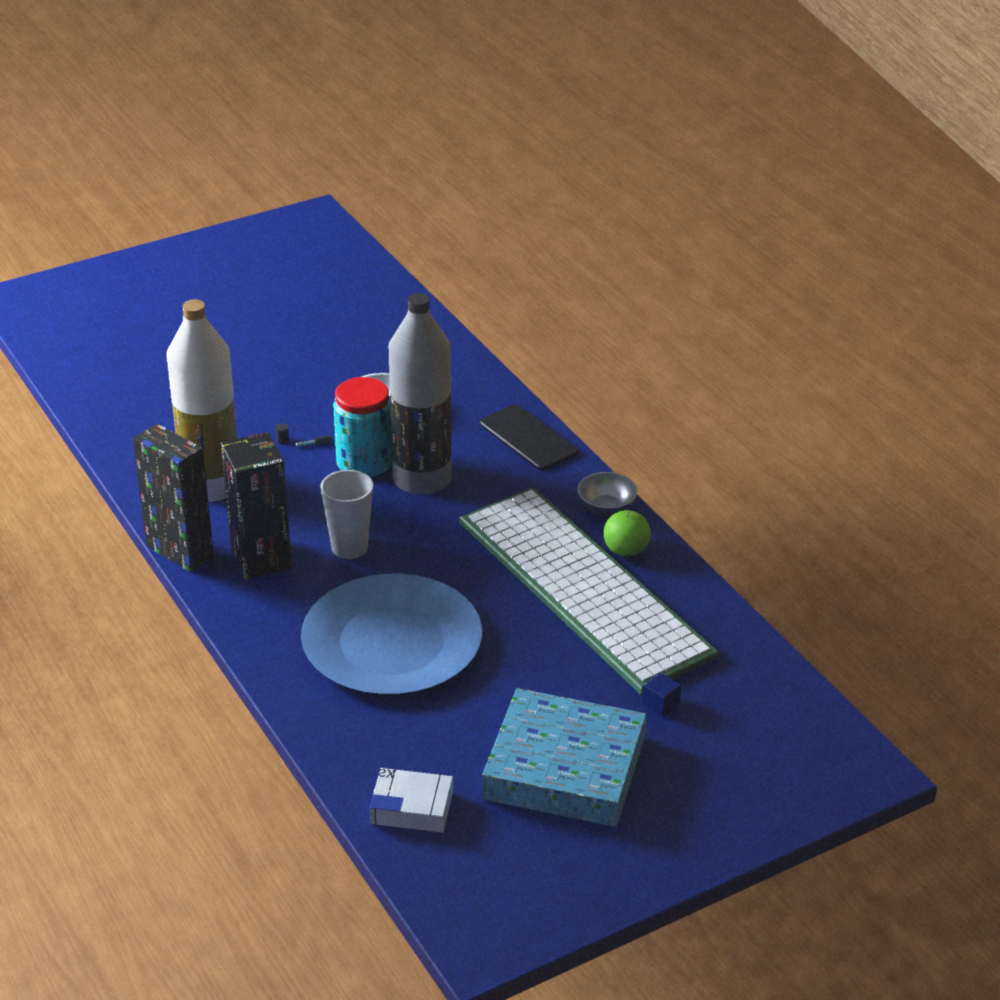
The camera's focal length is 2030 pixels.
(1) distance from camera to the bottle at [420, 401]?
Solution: 2.89 m
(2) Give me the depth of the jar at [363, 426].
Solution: 2.95 m
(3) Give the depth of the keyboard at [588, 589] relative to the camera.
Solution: 2.79 m
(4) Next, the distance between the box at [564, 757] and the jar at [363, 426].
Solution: 0.68 m
